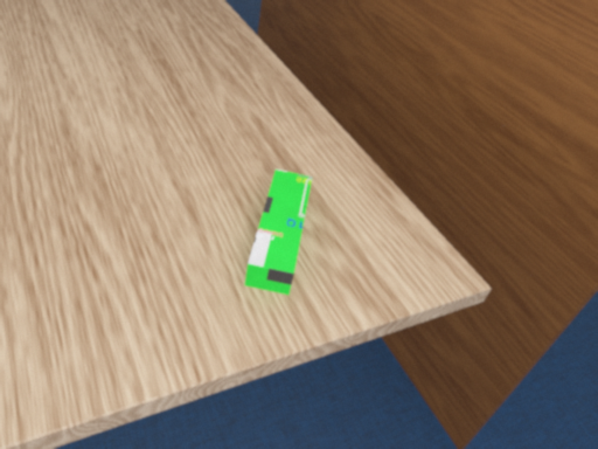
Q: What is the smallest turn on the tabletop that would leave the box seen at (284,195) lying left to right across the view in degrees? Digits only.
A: 83
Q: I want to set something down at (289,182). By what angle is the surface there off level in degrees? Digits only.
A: 0
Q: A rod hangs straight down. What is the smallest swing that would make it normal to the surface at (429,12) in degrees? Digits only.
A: 90
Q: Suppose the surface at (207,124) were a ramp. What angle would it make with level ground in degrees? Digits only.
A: 0
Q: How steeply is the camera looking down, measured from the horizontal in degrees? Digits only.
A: 41
